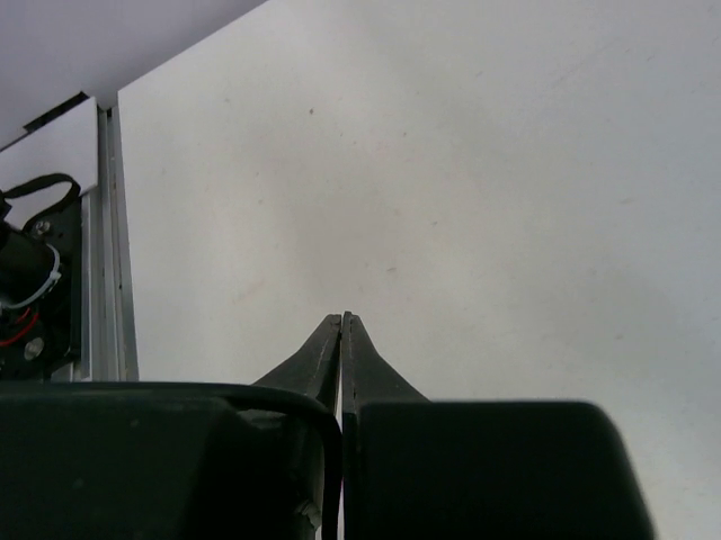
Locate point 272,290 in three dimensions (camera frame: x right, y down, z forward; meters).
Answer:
(-0.066, 0.010, 0.326)

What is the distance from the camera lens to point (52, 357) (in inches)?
14.12

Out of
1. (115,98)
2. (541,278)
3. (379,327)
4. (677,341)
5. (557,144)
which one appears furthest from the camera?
(115,98)

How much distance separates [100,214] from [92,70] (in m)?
0.24

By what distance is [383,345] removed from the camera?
0.901ft

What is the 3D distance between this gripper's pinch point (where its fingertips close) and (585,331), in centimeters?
15.7

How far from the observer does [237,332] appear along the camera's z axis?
0.32 meters

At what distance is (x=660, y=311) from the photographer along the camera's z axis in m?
0.23

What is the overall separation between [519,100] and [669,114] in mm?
99

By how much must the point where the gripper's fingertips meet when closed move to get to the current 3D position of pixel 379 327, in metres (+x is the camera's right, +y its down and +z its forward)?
(0.018, 0.016, 0.133)

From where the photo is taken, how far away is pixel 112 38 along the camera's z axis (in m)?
0.55

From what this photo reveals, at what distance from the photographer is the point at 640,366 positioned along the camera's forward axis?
0.729 ft

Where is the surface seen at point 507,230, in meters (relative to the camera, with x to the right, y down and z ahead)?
(0.095, -0.030, 0.285)

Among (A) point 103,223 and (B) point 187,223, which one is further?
(A) point 103,223

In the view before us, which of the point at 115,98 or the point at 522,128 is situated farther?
the point at 115,98

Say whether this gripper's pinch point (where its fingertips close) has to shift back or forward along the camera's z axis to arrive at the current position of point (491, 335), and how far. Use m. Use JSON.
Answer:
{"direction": "forward", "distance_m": 0.106}

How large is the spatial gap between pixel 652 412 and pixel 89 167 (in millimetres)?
567

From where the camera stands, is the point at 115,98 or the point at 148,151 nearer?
the point at 148,151

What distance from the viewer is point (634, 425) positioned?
0.692ft

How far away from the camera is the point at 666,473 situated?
0.20 meters

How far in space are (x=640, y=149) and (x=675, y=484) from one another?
19.9cm

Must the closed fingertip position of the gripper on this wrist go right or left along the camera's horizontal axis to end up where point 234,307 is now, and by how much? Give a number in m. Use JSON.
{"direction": "left", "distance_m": 0.088}

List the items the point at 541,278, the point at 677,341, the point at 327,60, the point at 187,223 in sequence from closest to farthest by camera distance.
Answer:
1. the point at 677,341
2. the point at 541,278
3. the point at 187,223
4. the point at 327,60

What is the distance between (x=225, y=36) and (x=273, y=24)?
69mm

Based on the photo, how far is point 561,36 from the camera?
352mm

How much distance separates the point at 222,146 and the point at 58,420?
0.44 meters

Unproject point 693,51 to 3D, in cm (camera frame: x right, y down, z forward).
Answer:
(23.1, -15.7, 30.3)
